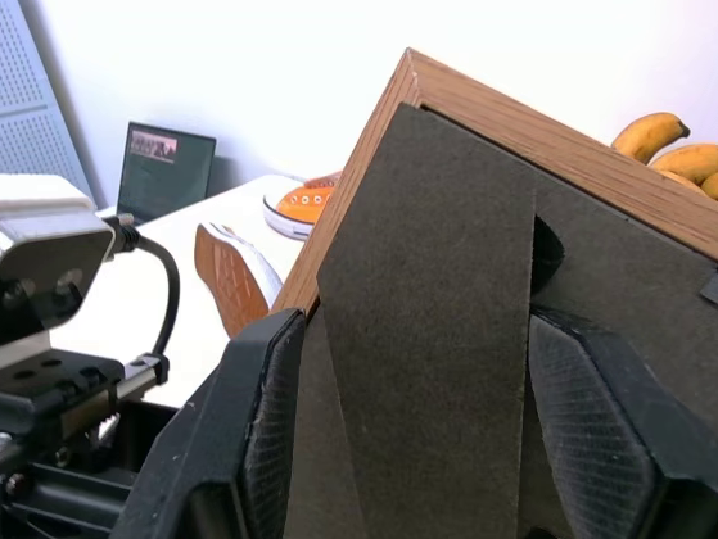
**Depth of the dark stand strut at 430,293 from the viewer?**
It's about 106 millimeters away.

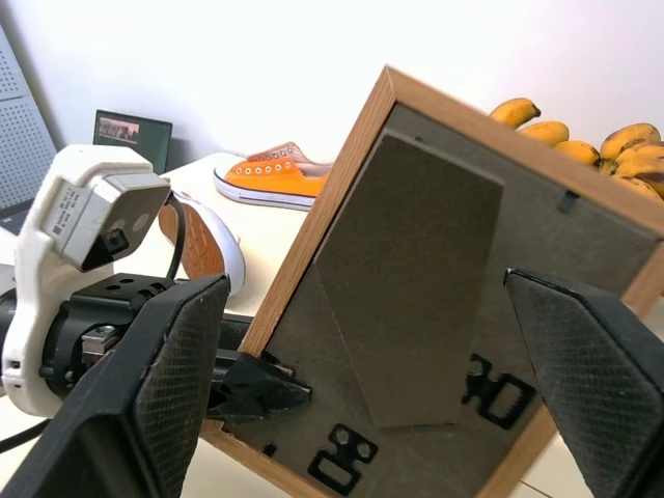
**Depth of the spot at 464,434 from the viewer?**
It's about 173 millimeters away.

